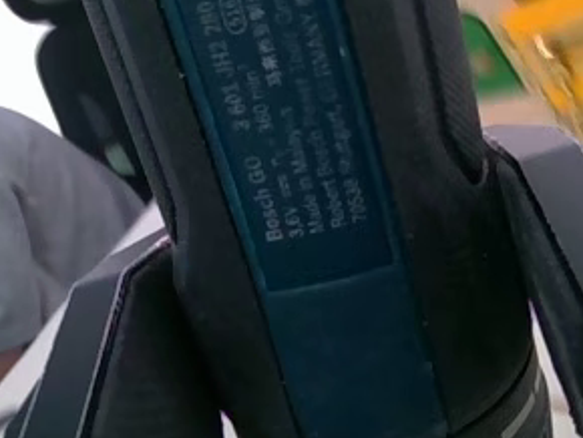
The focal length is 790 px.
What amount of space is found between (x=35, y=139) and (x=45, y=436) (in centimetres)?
101.0

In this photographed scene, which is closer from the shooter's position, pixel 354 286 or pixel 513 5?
pixel 354 286

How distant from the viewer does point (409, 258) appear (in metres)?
0.071

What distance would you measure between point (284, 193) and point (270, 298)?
0.011 meters

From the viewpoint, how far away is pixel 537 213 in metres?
0.068

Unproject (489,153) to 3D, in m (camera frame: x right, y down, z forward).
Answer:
(0.019, -0.006, 0.075)

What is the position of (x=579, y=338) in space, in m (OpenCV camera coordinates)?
(0.022, 0.009, 0.061)

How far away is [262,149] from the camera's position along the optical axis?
0.066 m

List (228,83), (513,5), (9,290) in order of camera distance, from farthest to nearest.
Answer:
1. (9,290)
2. (513,5)
3. (228,83)

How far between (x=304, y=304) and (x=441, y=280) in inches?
0.50

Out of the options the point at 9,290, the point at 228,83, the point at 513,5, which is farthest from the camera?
the point at 9,290

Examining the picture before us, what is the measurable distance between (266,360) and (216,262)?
0.011 metres

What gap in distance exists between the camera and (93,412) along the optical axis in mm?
64

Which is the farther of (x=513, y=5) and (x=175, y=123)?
(x=513, y=5)

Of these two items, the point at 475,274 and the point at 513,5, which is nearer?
the point at 475,274

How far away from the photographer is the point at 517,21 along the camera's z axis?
1.338 ft

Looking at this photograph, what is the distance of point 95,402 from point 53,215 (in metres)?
0.988

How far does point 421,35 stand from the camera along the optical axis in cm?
6.5

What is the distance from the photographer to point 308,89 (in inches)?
2.52

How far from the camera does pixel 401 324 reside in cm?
7.4

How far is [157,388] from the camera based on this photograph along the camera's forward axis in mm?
74

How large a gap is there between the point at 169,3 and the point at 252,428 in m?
0.044

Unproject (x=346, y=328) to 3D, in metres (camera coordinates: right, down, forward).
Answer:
(0.005, 0.010, 0.074)
